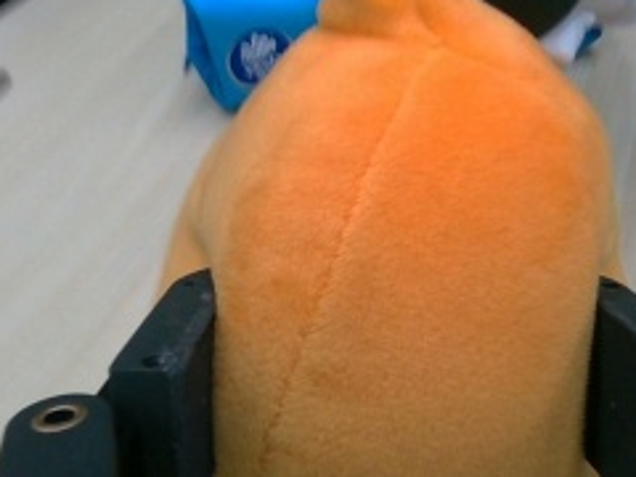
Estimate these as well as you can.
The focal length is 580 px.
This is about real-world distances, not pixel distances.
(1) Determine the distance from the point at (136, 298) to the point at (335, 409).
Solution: 19.2cm
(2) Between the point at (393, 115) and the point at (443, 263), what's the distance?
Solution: 2.4cm
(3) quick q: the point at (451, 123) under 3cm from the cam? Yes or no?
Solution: no
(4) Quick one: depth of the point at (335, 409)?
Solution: 6.9cm
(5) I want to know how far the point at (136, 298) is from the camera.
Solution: 24.4cm
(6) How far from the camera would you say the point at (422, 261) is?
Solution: 7.3cm
